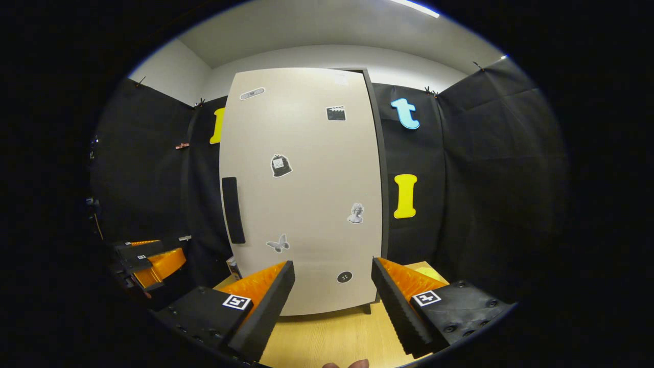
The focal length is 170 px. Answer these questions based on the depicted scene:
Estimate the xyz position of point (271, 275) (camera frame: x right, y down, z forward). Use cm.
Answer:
(-4.6, 7.9, 10.8)

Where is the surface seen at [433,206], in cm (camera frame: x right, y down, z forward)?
(61.3, 12.2, 81.0)

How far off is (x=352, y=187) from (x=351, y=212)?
0.185 feet

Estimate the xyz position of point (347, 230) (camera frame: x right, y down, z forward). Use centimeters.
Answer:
(3.9, 9.7, 31.9)

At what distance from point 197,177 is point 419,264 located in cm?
139.1

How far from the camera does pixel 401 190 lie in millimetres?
818

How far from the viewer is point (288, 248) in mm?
306

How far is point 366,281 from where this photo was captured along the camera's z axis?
32.5 centimetres

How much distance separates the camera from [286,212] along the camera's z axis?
12.01 inches

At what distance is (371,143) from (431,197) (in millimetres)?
726

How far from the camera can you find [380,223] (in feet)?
1.07

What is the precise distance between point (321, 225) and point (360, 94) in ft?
1.11

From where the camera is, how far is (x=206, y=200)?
80.2cm

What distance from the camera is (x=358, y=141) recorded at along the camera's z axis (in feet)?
1.04

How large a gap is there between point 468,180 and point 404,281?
0.88 meters

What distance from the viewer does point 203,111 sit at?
76.7 cm

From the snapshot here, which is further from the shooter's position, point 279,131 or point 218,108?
point 218,108

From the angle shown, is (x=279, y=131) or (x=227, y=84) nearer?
(x=279, y=131)

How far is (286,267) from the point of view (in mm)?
126

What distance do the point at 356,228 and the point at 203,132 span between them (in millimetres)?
1110

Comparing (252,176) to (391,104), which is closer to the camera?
(252,176)
